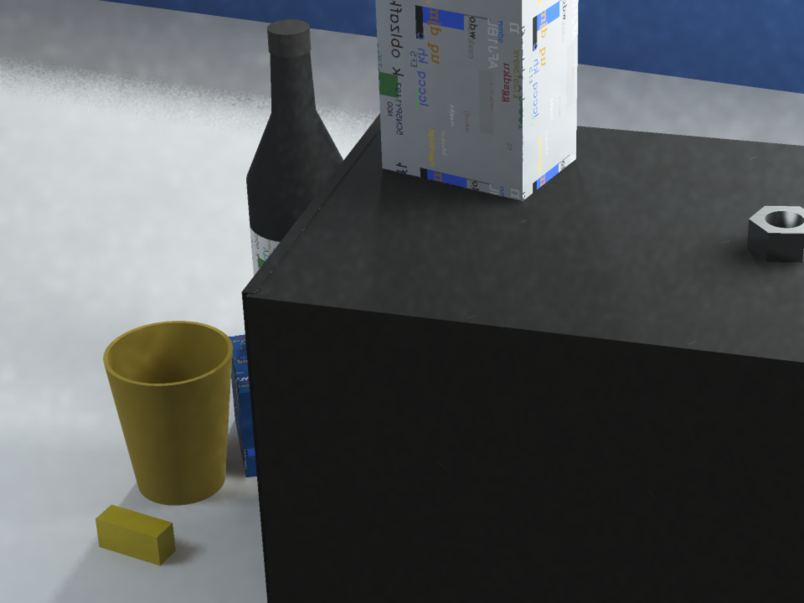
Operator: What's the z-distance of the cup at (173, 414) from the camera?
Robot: around 1.29 m
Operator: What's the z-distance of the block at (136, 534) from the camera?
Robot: around 1.28 m
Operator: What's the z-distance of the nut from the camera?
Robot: around 0.98 m
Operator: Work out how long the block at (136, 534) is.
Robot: around 0.06 m
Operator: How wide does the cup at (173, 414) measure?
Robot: around 0.08 m
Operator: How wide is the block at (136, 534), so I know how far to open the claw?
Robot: around 0.03 m
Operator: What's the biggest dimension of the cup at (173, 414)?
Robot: around 0.13 m
